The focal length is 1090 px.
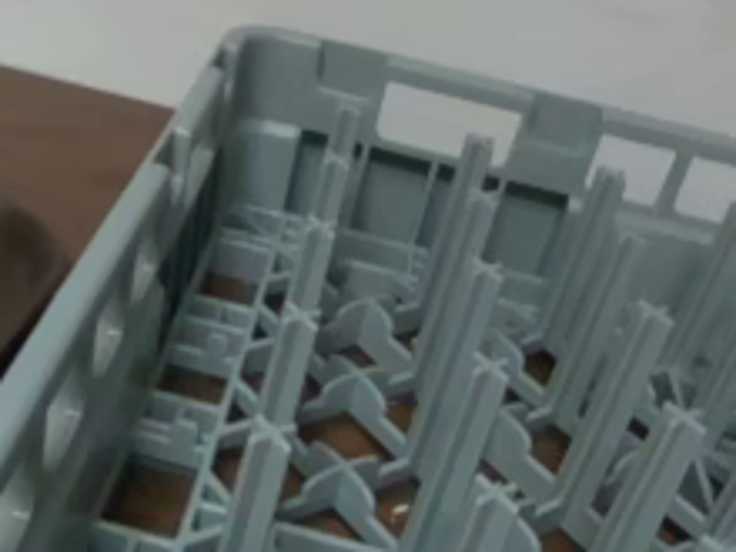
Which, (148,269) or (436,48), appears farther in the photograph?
(436,48)

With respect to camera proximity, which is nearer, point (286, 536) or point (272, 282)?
point (286, 536)

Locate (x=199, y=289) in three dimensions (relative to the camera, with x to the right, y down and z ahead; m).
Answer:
(-0.071, 0.006, 0.445)

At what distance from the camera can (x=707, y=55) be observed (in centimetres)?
59.1

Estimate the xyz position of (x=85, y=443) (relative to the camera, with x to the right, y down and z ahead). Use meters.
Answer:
(-0.076, 0.044, 0.283)

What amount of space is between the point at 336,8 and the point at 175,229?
0.263 m

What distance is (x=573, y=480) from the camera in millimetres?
376

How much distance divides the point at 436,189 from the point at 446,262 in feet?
0.172

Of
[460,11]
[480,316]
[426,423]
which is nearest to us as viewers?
[480,316]

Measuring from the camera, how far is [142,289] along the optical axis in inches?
12.80

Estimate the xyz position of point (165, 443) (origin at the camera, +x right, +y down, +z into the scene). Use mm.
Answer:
(-67, 55, 354)

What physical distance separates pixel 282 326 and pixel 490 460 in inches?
3.52

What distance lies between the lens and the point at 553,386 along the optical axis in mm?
428

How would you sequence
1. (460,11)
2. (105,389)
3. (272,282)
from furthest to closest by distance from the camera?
(460,11) → (272,282) → (105,389)

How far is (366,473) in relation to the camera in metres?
0.362

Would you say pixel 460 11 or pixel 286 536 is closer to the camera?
pixel 286 536

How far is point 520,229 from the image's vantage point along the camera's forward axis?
504 mm

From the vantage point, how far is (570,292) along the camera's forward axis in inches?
18.47

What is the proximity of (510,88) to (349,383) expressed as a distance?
159 mm

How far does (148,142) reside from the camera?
58.0 cm

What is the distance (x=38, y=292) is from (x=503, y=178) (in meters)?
0.210

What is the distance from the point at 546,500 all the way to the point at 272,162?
201 millimetres

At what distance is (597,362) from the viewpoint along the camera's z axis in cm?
41.6
